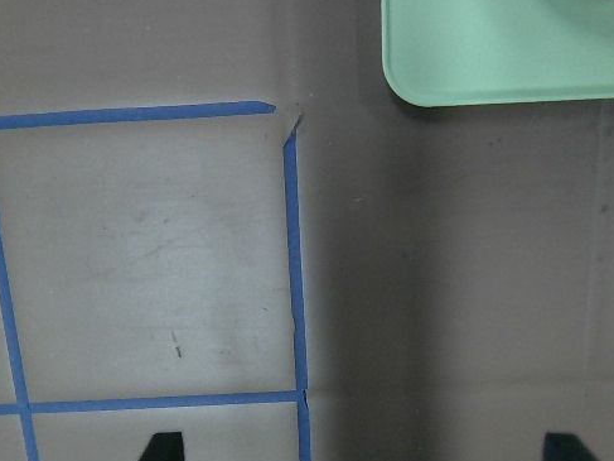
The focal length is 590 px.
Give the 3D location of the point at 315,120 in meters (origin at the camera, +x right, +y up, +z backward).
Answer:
(0.007, 0.083, -0.454)

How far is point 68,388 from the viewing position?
49.8cm

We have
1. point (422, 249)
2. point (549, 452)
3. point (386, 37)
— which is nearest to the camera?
point (549, 452)

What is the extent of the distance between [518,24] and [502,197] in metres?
0.128

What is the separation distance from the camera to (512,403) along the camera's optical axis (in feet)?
1.630

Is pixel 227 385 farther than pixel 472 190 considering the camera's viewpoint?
Yes

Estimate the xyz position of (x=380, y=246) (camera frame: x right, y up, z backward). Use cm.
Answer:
(5.9, -1.3, -47.2)

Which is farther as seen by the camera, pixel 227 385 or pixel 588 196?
pixel 227 385

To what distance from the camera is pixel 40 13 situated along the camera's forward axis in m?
0.440

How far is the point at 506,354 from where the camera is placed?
488 millimetres

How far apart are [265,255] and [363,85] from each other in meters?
0.152

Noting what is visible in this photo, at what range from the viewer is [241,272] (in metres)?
0.476

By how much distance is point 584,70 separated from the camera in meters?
0.443

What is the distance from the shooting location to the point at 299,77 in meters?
0.448

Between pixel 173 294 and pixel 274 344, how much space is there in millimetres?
92

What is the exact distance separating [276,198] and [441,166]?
0.429 feet

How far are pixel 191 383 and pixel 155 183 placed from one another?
170mm

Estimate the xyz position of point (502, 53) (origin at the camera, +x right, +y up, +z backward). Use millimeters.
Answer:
(145, 131, -442)

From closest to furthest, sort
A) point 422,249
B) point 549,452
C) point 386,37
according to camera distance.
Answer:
point 549,452
point 386,37
point 422,249

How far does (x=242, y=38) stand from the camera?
44.3cm

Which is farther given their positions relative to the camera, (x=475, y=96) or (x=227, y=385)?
(x=227, y=385)

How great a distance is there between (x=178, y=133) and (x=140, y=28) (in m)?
0.079

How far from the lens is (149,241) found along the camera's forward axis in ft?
1.548
